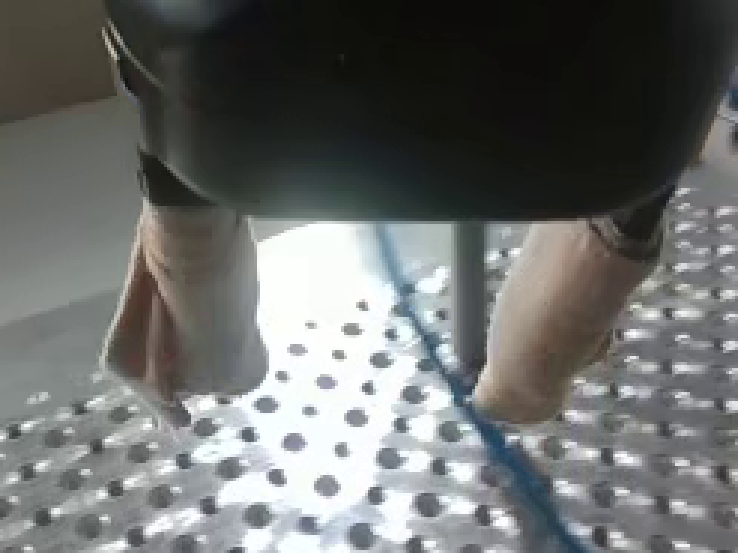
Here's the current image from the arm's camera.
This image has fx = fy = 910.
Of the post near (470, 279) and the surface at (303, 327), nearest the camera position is the post near (470, 279).
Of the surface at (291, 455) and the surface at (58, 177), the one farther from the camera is the surface at (58, 177).
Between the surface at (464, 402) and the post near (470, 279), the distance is 4 centimetres.
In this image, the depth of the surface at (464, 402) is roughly 27 centimetres.
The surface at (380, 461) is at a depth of 25 centimetres.
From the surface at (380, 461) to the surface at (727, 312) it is 13 centimetres.
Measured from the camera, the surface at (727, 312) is 29 centimetres away.
